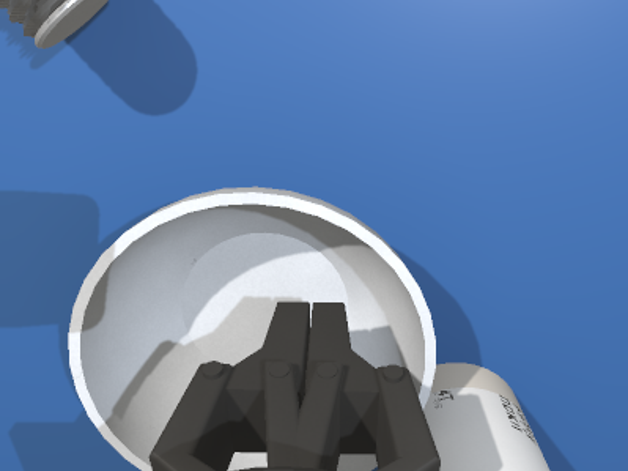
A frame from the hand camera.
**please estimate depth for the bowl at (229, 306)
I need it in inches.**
Approx. 8 in.

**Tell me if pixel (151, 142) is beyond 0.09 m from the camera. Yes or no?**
Yes.

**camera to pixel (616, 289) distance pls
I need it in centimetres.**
Approx. 21 cm.

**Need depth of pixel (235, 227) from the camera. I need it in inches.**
Approx. 8 in.

